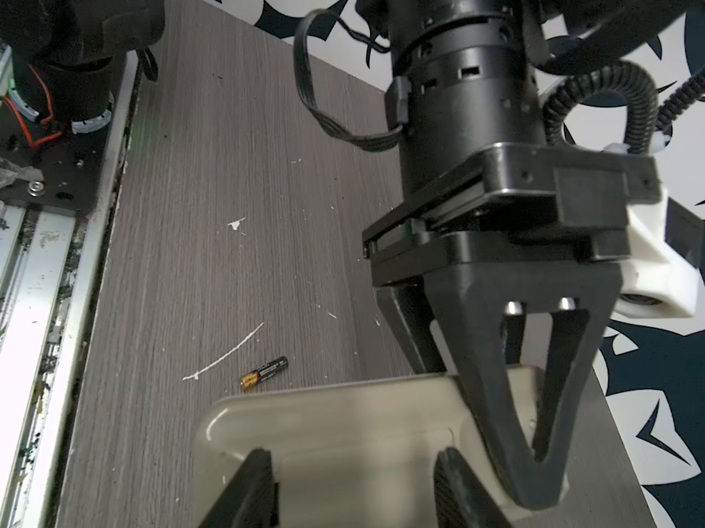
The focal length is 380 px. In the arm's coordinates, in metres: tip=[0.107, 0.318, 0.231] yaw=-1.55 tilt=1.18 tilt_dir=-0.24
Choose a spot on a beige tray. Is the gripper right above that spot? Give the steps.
Beige tray: at (355, 423)
Spot straight below the gripper: (320, 476)
Error right in the picture ≈ 0.008 m
Error up in the picture ≈ 0.013 m
Picture right, in the arm's axes = (cos(yaw), sin(yaw)) = (cos(-1.55), sin(-1.55)) = (0.021, -1.000)
Picture up, in the arm's axes = (-sin(yaw), cos(yaw)) = (1.000, 0.021)
Move = error right × picture right + error up × picture up = 0.008 × (0.021, -1.000) + 0.013 × (1.000, 0.021) = (0.013, -0.008) m
New position = tip + move = (0.107, 0.318) + (0.013, -0.008) = (0.120, 0.310) m
Length of the move = √(0.013² + (-0.008)²) = 0.015 m
Lined up (within 0.02 m)? 0.015 < 0.02, so yes
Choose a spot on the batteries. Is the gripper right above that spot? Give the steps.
Batteries: at (264, 373)
Spot straight below the gripper: (320, 476)
Error right in the picture ≈ 0.046 m (as if seen from straight overhead; perspective puts the point's pixel left of the landing spot)
Error up in the picture ≈ 0.096 m
Picture right, in the arm's axes = (cos(yaw), sin(yaw)) = (cos(-1.55), sin(-1.55)) = (0.021, -1.000)
Picture up, in the arm's axes = (-sin(yaw), cos(yaw)) = (1.000, 0.021)
Move = error right × picture right + error up × picture up = 0.046 × (0.021, -1.000) + 0.096 × (1.000, 0.021) = (0.097, -0.044) m
New position = tip + move = (0.107, 0.318) + (0.097, -0.044) = (0.204, 0.274) m
Length of the move = √(0.097² + (-0.044)²) = 0.107 m
Lined up (within 0.02 m)? 0.107 ≥ 0.02, so no
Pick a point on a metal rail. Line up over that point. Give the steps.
Metal rail: at (34, 317)
Spot straight below the gripper: (320, 476)
Error right in the picture ≈ -0.117 m
Error up in the picture ≈ 0.103 m
Picture right, in the arm's axes = (cos(yaw), sin(yaw)) = (cos(-1.55), sin(-1.55)) = (0.021, -1.000)
Picture up, in the arm's axes = (-sin(yaw), cos(yaw)) = (1.000, 0.021)
Move = error right × picture right + error up × picture up = -0.117 × (0.021, -1.000) + 0.103 × (1.000, 0.021) = (0.101, 0.119) m
New position = tip + move = (0.107, 0.318) + (0.101, 0.119) = (0.208, 0.437) m
Length of the move = √(0.101² + 0.119²) = 0.156 m
Lined up to begin with (within 0.02 m)? 0.156 ≥ 0.02, so no
